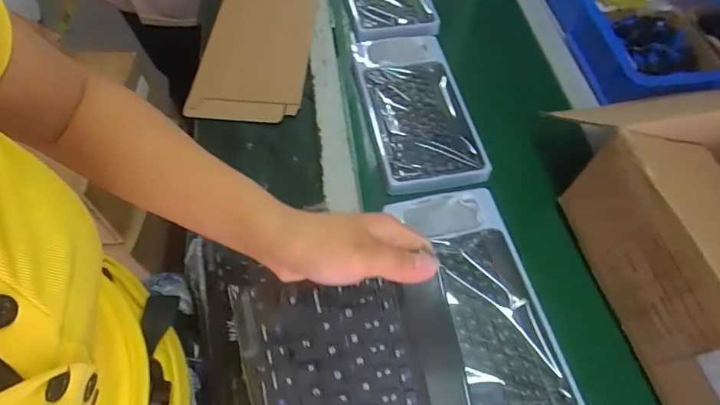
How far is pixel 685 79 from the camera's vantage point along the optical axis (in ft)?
2.41

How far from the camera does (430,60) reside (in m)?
0.84

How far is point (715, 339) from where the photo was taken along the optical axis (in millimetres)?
445

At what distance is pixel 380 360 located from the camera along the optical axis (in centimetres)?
30.1

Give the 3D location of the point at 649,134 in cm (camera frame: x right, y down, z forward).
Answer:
(36.6, -8.6, 55.0)

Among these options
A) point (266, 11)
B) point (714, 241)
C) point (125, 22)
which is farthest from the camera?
point (125, 22)

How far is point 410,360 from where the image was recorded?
0.985 feet

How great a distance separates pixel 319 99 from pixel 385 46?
0.573 feet

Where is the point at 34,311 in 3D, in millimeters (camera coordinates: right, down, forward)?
(-123, 41, 164)

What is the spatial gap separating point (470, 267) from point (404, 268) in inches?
12.81

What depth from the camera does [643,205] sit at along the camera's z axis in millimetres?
514

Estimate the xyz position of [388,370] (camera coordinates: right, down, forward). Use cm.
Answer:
(2.0, 11.6, 30.1)

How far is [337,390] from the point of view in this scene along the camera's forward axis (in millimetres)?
301

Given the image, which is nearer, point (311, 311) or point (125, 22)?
point (311, 311)

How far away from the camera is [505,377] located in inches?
20.58

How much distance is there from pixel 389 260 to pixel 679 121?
506 millimetres

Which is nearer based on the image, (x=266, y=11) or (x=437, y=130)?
(x=437, y=130)

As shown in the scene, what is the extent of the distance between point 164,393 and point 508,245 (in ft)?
1.54

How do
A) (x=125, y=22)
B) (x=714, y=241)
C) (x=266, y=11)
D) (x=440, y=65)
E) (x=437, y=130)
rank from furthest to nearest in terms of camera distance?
1. (x=125, y=22)
2. (x=266, y=11)
3. (x=440, y=65)
4. (x=437, y=130)
5. (x=714, y=241)

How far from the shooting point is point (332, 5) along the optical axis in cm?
95.9

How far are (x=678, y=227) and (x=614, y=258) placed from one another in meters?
0.12

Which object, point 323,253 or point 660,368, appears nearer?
point 323,253

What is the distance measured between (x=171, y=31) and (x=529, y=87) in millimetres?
1366
